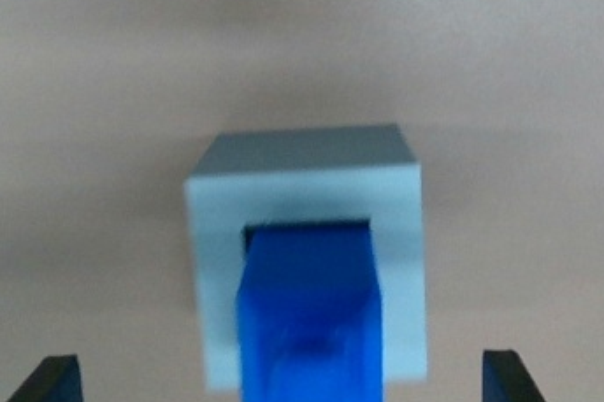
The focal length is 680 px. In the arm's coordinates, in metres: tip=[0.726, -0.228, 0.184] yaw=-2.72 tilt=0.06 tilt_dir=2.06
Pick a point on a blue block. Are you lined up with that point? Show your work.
Blue block: pixel (309, 297)
Going straight down, the gripper lands at: (305, 200)
Gap right in the picture ≈ 0.002 m
Gap up in the picture ≈ -0.014 m
Picture right, in the arm's axes = (cos(yaw), sin(yaw)) = (cos(-2.72), sin(-2.72)) = (-0.912, -0.409)
Picture up, in the arm's axes = (-sin(yaw), cos(yaw)) = (0.409, -0.912)
Move = gap right × picture right + gap up × picture up = 0.002 × (-0.912, -0.409) + (-0.014) × (0.409, -0.912) = (-0.008, 0.012) m
Target = tip + move = (0.726, -0.228) + (-0.008, 0.012) = (0.718, -0.216) m
Distance to move = √((-0.008)² + 0.012²) = 0.014 m
Lined up (within 0.02 m)? 0.014 < 0.02, so yes
